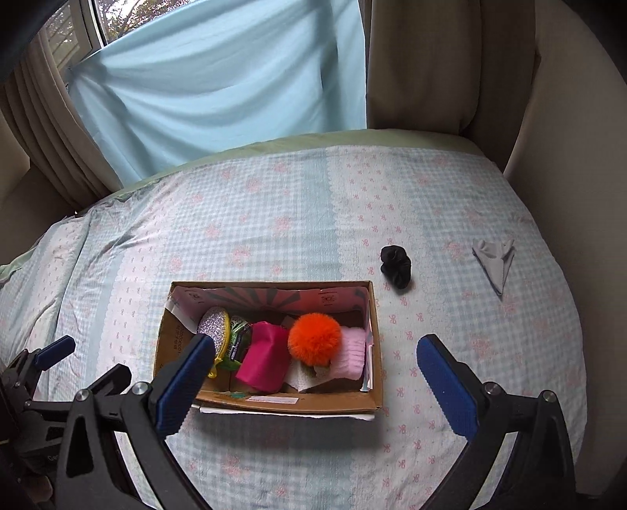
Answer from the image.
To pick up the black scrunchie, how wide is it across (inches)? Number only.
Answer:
2.2
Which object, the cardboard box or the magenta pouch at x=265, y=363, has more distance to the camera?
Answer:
magenta pouch
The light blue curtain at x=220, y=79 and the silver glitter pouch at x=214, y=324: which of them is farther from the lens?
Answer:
light blue curtain
